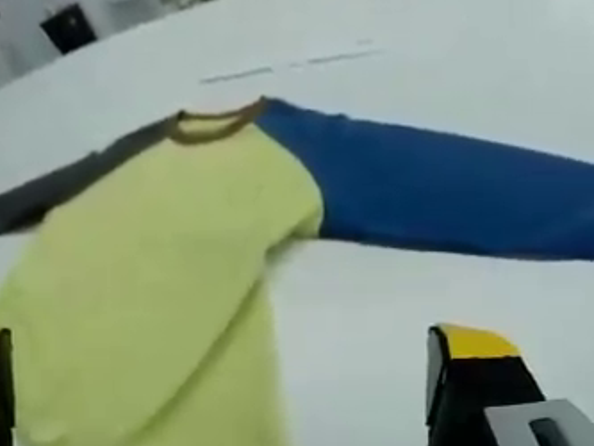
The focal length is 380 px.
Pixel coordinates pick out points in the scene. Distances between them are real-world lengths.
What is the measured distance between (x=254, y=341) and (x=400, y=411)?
0.10m

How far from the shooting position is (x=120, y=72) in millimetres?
739

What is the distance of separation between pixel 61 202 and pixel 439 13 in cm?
62.4

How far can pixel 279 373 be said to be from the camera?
219 millimetres

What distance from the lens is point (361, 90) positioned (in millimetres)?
411

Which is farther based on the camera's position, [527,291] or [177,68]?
[177,68]

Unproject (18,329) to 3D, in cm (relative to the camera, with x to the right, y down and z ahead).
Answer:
(-24.5, 11.0, 27.0)

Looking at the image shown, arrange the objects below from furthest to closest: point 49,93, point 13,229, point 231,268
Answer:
1. point 49,93
2. point 13,229
3. point 231,268

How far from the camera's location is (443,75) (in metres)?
0.39

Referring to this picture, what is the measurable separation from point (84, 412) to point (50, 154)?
1.620ft

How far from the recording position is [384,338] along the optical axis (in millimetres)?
220

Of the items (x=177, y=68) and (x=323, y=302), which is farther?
(x=177, y=68)

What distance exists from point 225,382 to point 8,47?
3.79m

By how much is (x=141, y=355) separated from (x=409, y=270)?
190 millimetres

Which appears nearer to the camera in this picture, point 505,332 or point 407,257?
point 505,332

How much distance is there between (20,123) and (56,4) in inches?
92.00

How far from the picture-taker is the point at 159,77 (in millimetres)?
625

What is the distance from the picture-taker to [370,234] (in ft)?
0.89

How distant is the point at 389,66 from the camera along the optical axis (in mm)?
432

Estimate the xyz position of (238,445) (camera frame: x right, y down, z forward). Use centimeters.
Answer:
(-2.6, 12.8, 18.9)

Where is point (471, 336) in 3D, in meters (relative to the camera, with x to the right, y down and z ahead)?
(0.051, 0.033, 0.097)

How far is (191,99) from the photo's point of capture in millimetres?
519

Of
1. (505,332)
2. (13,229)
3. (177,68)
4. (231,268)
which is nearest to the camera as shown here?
(505,332)
